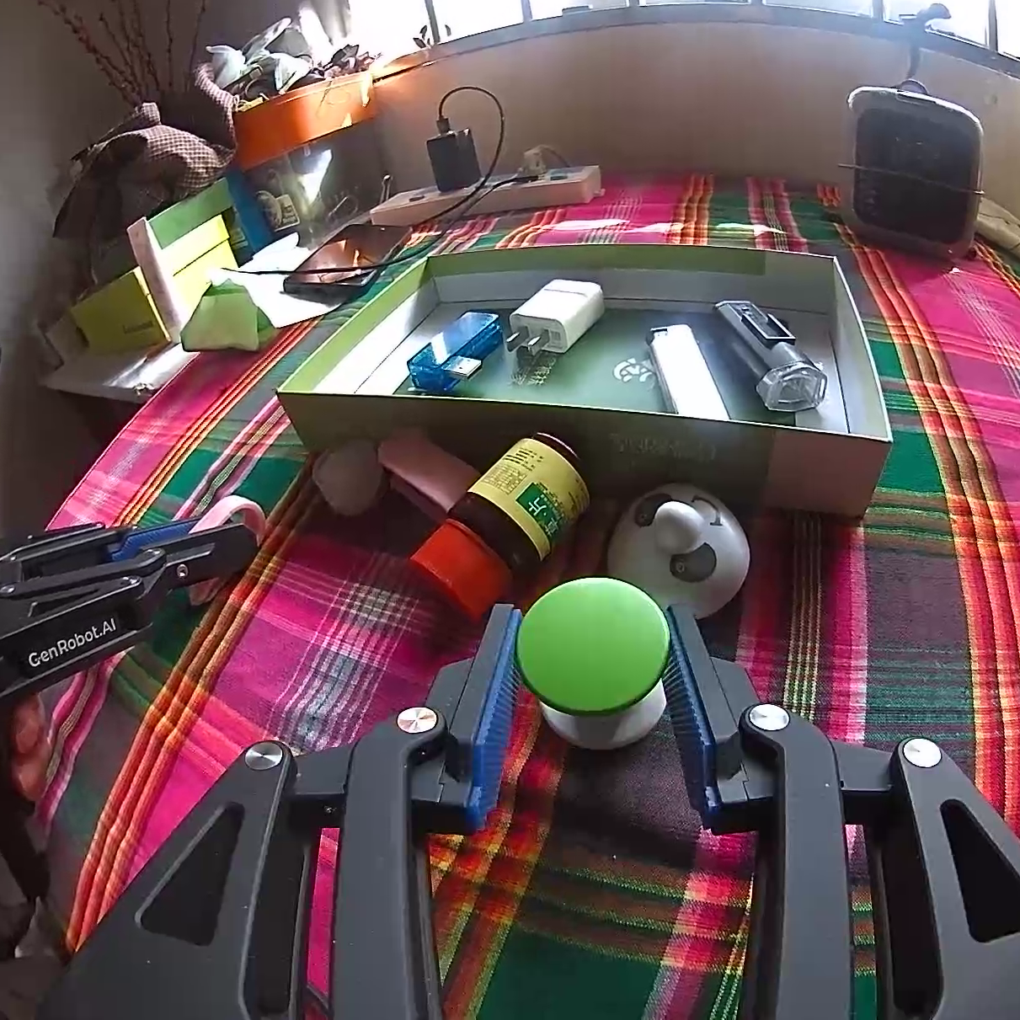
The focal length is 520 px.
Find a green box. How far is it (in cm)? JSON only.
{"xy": [820, 459], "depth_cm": 14.9}
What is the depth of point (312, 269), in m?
0.340
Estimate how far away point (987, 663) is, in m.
0.117
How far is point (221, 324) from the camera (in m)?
0.313
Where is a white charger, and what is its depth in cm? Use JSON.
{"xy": [563, 311], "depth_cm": 24.2}
